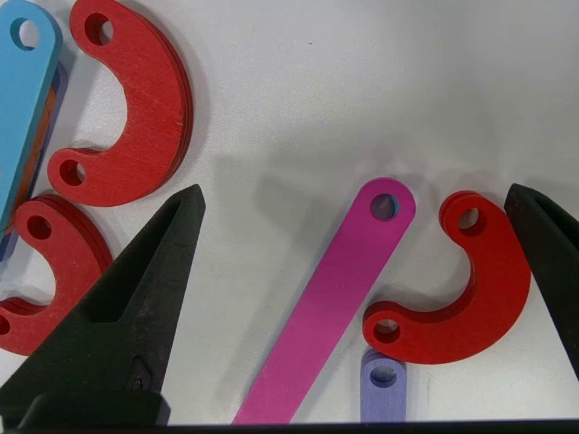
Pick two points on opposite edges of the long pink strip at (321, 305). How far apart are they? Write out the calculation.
Actual size ≈ 2.0 cm
Edge pixels: (301, 294), (350, 321)
Size in the image = √((350 − 301)² + (321 − 294)²) = 56 px
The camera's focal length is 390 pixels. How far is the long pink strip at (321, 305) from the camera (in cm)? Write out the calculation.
Depth = focal length × actual size ÷ size in the image = 390 × 2.0 ÷ 56 = 13.9 cm
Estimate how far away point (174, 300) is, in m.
0.099
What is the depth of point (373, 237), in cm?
13.1
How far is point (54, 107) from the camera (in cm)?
13.8
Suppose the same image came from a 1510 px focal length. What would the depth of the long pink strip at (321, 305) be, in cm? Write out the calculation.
Depth = focal length × actual size ÷ size in the image = 1510 × 2.0 ÷ 56 = 53.9 cm
